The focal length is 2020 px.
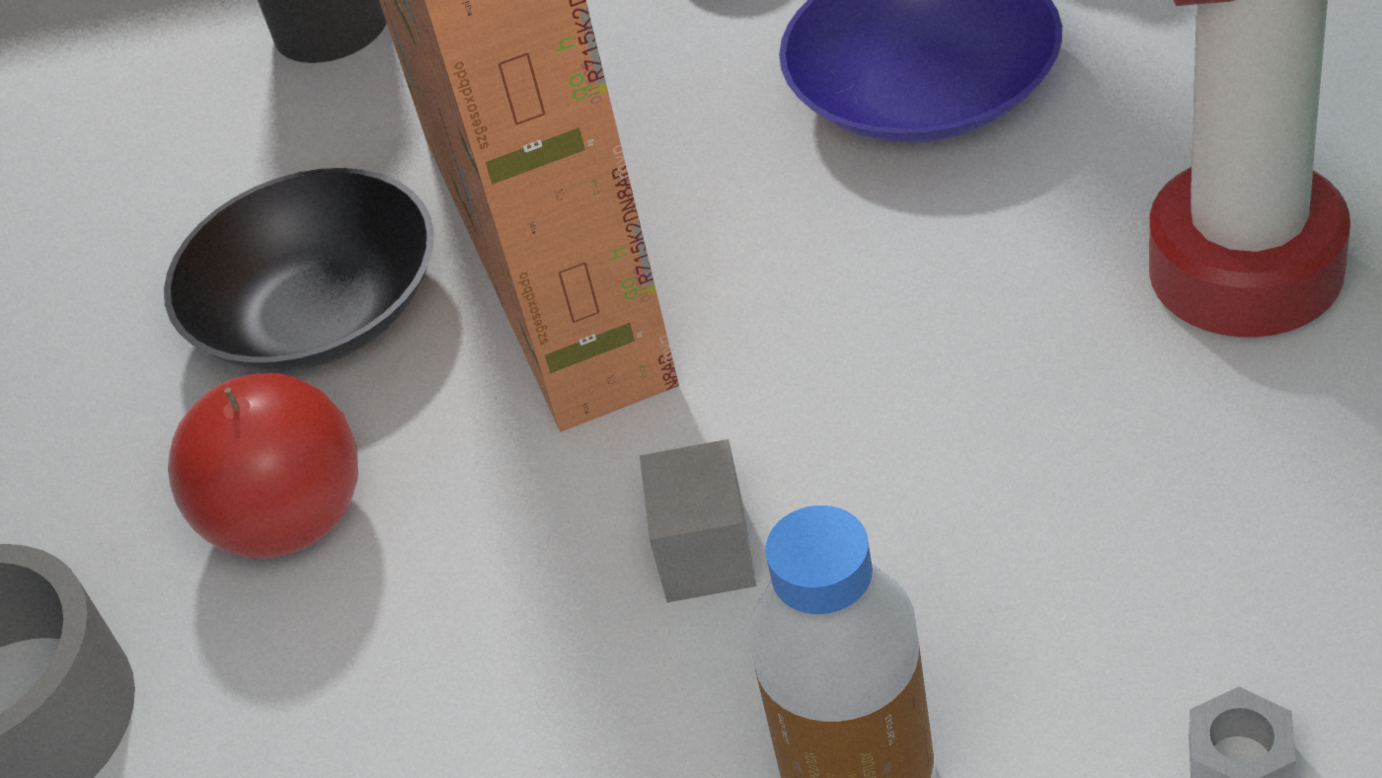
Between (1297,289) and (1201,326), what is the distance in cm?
4.0

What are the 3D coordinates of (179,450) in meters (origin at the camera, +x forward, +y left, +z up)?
(0.756, 0.192, -0.023)

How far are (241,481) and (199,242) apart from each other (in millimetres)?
178

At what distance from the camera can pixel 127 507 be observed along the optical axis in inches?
32.28

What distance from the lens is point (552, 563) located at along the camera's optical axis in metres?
0.77

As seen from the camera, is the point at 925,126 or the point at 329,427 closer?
the point at 329,427

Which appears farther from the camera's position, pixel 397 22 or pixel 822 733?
pixel 397 22

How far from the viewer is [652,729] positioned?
2.321ft

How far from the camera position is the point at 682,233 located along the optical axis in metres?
0.88

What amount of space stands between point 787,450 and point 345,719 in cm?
19.6

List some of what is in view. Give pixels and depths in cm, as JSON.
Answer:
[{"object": "bottle", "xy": [838, 656], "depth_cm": 59.1}]

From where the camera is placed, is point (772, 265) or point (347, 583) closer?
point (347, 583)

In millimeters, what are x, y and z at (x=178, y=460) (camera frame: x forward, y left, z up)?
(755, 192, -27)

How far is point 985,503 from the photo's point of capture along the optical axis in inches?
29.59

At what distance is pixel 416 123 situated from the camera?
96.0 centimetres

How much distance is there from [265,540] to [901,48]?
379 mm

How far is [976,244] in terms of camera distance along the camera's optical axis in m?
0.84

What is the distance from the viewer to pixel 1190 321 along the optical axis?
2.586 feet
